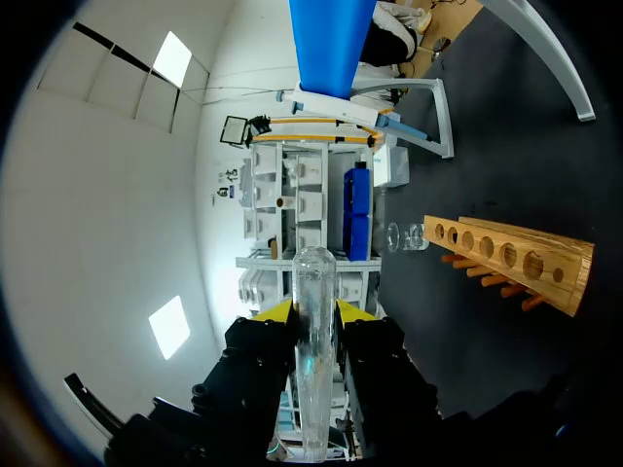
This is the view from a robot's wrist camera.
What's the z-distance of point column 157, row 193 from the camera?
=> 1.647 m
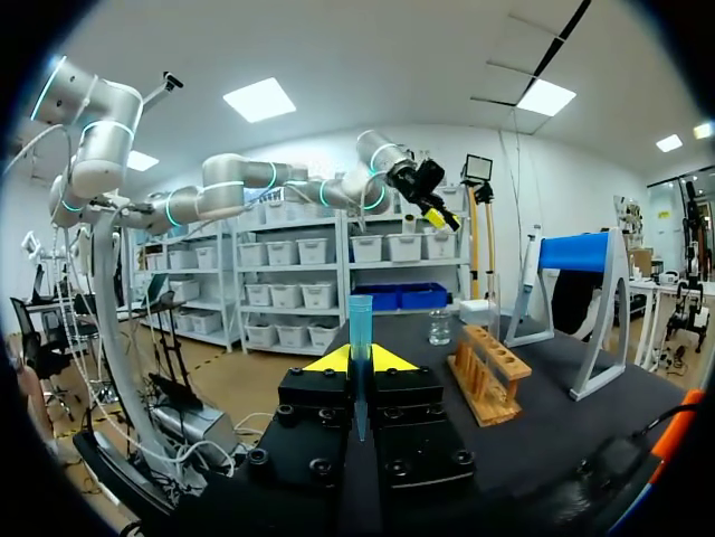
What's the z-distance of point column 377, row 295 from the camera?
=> 2.032 m
